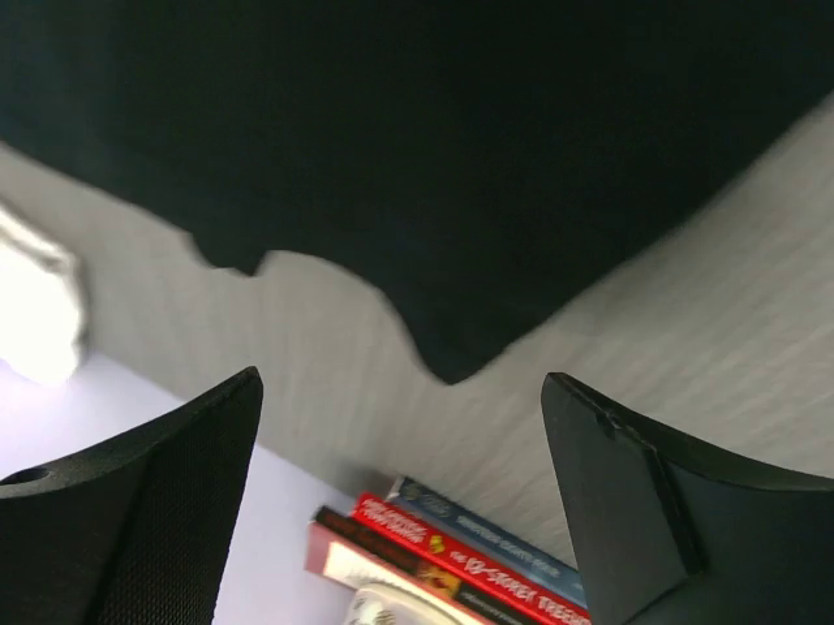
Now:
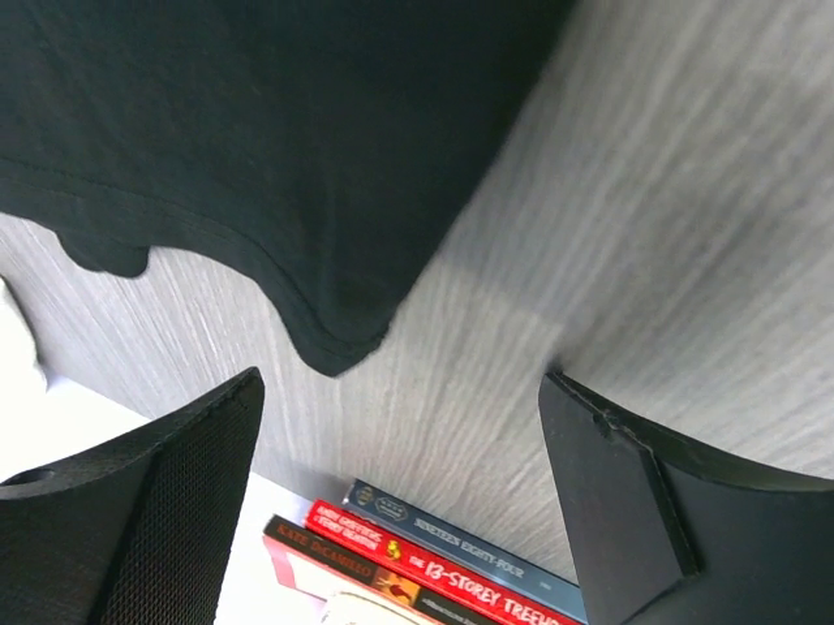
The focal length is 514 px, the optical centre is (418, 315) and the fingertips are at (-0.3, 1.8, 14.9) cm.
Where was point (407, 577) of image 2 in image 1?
[447, 571]
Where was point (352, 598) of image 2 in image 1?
[384, 588]
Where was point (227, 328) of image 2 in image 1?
[319, 328]
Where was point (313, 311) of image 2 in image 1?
[445, 324]
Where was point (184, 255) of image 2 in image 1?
[307, 261]
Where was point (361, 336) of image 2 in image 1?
[487, 351]
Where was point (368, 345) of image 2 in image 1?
[488, 359]
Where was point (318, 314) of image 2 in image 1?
[451, 327]
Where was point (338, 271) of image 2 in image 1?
[482, 292]
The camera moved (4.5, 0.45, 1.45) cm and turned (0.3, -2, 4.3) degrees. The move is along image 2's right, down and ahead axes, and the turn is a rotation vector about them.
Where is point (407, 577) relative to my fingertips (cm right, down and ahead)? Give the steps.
Match in image 1: (447, 571)
Lens distortion: small
With the camera's turn undone = (447, 571) rotated by (-0.3, 2, -4.3) degrees = (484, 572)
Disparity in x = 484 − 407 = 77 px
Pixels from centre = 484 − 418 = 66 px
Depth = (focal length × move right − pixels from centre × move ahead) / disparity = (514 × 4.5 − 66 × 1.45) / 77 = (2313 − 95.7) / 77 = 2217.3 / 77 = 28.8 cm
Right of the camera ≈ -0.6 cm
Down from the camera ≈ 14.9 cm
From the fingertips = (right, down, depth) − fingertips = (-0.6, 14.9, 28.8) − (-0.3, 1.8, 14.9) = (-0.3, 13.1, 13.9) cm
Between the fingers? no
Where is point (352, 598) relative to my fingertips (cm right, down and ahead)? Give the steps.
Match in image 1: (384, 588)
Lens distortion: small
With the camera's turn undone = (384, 588) rotated by (-0.3, 2, -4.3) degrees = (423, 592)
Disparity in x = 423 − 352 = 71 px
Pixels from centre = 423 − 418 = 5 px
Depth = (focal length × move right − pixels from centre × move ahead) / disparity = (514 × 4.5 − 5 × 1.45) / 71 = (2313 − 7.25) / 71 = 2305.75 / 71 = 32.5 cm
Right of the camera ≈ -4.2 cm
Down from the camera ≈ 18.2 cm
From the fingertips = (right, down, depth) − fingertips = (-4.2, 18.2, 32.5) − (-0.3, 1.8, 14.9) = (-3.9, 16.4, 17.6) cm
Between the fingers? no
